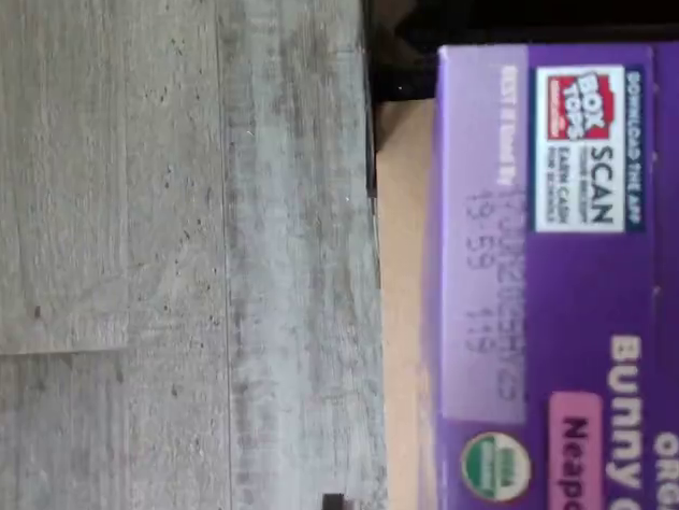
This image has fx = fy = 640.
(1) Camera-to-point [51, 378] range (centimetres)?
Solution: Judging by eye, point [51, 378] is 37.6cm from the camera.
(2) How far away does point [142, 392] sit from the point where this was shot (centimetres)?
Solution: Measured from the camera, point [142, 392] is 37.2cm away.
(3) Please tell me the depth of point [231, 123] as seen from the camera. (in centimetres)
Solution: From where the picture was taken, point [231, 123] is about 38.6cm away.
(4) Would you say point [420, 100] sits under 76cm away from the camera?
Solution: yes
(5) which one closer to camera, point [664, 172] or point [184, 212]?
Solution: Of point [664, 172] and point [184, 212], the camera is closer to point [664, 172].
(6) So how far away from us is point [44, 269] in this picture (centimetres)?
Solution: Point [44, 269] lies at roughly 38.3cm from the camera.
